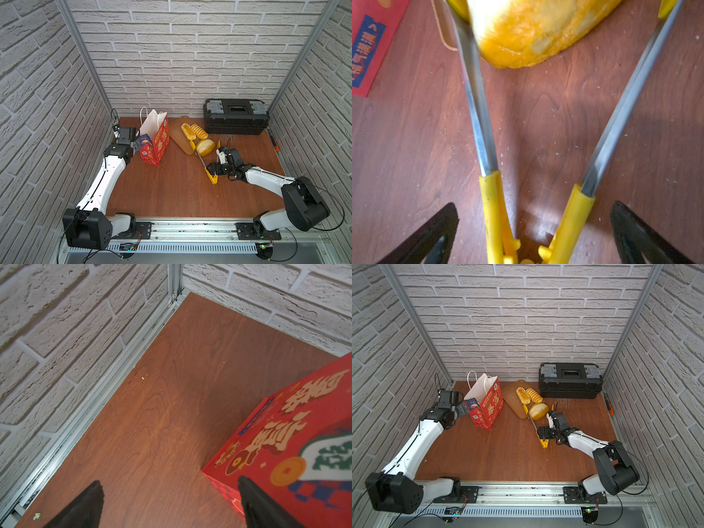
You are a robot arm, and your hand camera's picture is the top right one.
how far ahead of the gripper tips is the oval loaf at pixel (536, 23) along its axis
2.3 inches.
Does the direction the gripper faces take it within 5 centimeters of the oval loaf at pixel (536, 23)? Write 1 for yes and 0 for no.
0
